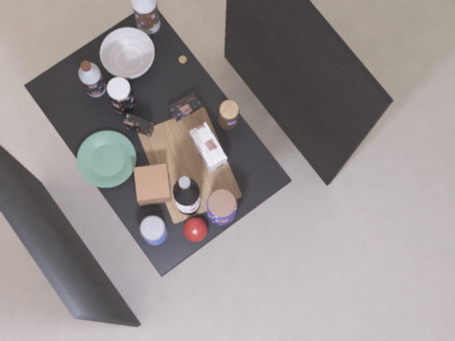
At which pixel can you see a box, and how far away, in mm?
(207, 147), 2105 mm

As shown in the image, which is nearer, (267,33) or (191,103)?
(191,103)

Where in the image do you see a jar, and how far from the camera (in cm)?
(121, 95), 206.5 cm

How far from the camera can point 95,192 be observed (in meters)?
3.103

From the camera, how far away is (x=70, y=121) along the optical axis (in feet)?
7.193

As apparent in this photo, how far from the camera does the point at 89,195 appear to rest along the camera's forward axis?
3.100 metres

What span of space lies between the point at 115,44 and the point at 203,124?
0.408 meters

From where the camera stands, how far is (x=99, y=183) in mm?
2130

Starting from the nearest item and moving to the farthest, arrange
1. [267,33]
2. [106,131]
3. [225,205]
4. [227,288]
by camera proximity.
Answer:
[225,205]
[106,131]
[267,33]
[227,288]

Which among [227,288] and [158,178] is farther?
[227,288]

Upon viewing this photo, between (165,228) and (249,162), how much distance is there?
1.152 feet

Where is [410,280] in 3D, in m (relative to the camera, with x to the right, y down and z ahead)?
(0.802, 0.481, 3.040)

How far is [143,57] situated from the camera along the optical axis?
88.24 inches

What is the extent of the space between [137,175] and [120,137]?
16.5 cm

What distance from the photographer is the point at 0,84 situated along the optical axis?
10.541 feet

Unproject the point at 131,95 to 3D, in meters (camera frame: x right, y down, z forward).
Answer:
(-0.292, -0.227, 2.102)

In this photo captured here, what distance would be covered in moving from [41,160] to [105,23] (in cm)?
72.6

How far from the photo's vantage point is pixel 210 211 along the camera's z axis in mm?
2008

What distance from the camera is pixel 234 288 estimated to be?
9.897 ft
